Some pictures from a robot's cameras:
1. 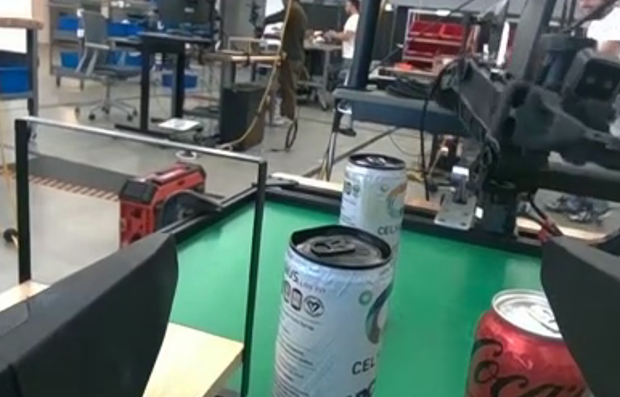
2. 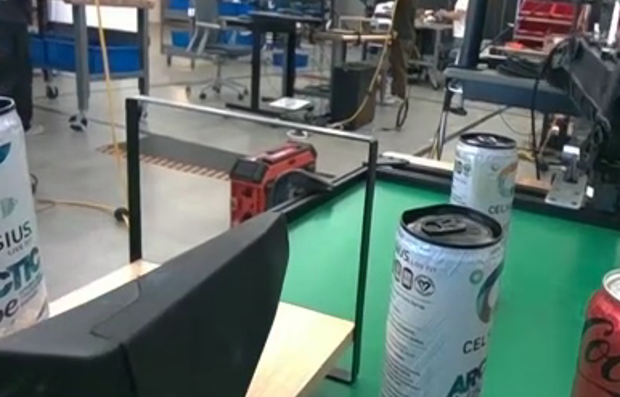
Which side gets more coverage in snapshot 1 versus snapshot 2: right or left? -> right
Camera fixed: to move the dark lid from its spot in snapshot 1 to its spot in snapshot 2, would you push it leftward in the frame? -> no
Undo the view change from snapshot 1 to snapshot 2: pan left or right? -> right
